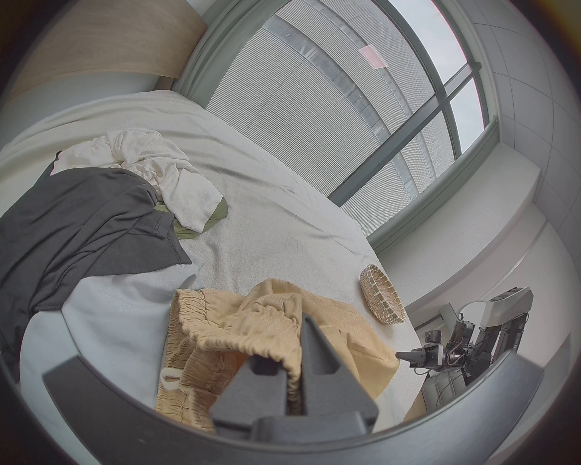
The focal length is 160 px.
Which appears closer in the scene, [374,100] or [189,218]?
[189,218]

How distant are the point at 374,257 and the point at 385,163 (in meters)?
0.841

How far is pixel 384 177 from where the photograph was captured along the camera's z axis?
51.77 inches

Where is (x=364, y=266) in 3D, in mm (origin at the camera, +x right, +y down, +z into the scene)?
(406, 182, 788)

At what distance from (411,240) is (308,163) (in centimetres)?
157.4

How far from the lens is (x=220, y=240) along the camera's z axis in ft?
0.949

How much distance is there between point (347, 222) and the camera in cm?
121.6

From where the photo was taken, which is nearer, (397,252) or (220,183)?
(220,183)

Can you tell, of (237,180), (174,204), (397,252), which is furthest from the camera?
(397,252)

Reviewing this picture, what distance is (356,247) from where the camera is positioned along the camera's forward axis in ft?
2.972

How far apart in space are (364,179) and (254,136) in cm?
101.1

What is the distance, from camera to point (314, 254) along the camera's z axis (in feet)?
1.637

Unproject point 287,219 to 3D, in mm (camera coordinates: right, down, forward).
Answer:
(-6, -44, 525)

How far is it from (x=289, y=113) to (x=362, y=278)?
115.6 centimetres

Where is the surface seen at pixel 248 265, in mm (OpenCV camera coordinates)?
(-80, 65, 296)

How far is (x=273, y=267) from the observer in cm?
34.0

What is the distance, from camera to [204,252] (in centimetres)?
24.9

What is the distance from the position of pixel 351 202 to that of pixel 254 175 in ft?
3.825

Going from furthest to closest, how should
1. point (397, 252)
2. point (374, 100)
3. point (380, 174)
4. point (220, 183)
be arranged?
point (397, 252) → point (380, 174) → point (374, 100) → point (220, 183)

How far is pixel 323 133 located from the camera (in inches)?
43.31

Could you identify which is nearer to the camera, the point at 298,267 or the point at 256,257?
the point at 256,257

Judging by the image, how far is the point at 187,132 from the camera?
435 millimetres

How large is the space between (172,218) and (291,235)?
33.3 cm
